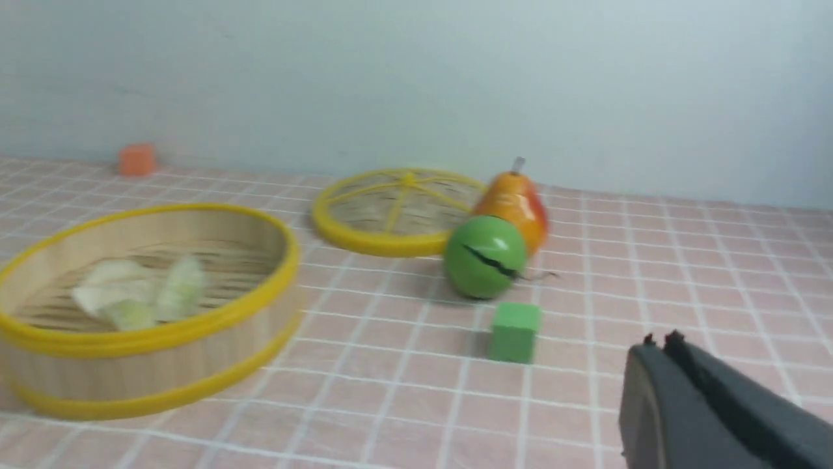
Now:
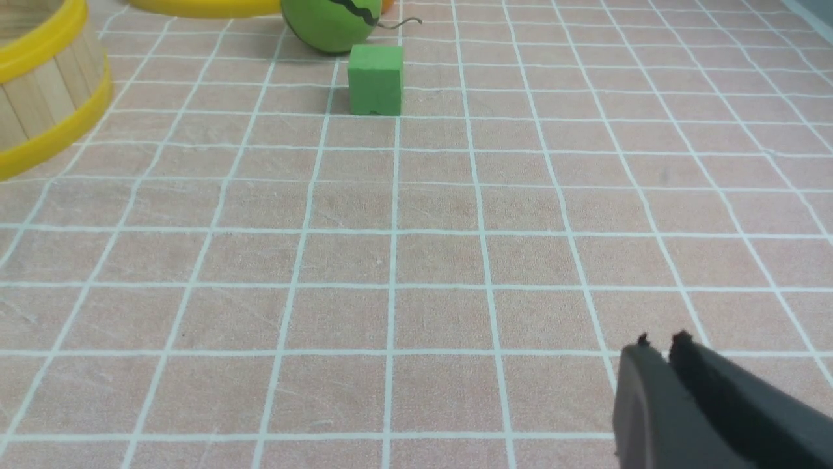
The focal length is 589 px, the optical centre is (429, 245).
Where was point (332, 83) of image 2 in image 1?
[474, 327]
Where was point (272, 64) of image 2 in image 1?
[426, 304]
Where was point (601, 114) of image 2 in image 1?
hidden
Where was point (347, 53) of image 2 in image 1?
[490, 300]
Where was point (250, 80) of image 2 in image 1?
[408, 318]
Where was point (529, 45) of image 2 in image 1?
[654, 303]
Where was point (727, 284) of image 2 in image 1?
out of view
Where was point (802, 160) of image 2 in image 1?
out of view
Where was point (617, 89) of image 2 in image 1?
[744, 358]
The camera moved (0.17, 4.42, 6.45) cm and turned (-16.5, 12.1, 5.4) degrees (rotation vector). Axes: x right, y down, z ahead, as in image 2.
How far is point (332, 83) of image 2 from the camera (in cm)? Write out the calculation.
Match in image 1: (474, 327)
Lens distortion: small
Corrected for the turn = (474, 327) rotated by (16.5, -12.1, -5.4) degrees = (348, 157)
Disparity in y = 157 − 83 = 74 px
Pixels from centre = 157 − 245 = -88 px
Depth = (focal length × move down − pixels from centre × move ahead) ÷ disparity = (589 × 4.42 − (-88) × 6.45) ÷ 74 = (2603.38 − (-567.6)) ÷ 74 = 3170.98 ÷ 74 = 42.9 cm
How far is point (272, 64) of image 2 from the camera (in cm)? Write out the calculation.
Match in image 1: (426, 304)
Lens distortion: small
Corrected for the turn = (426, 304) rotated by (16.5, -12.1, -5.4) degrees = (296, 138)
Disparity in y = 138 − 64 = 74 px
Pixels from centre = 138 − 245 = -107 px
Depth = (focal length × move down − pixels from centre × move ahead) ÷ disparity = (589 × 4.42 − (-107) × 6.45) ÷ 74 = (2603.38 − (-690.15)) ÷ 74 = 3293.53 ÷ 74 = 44.5 cm
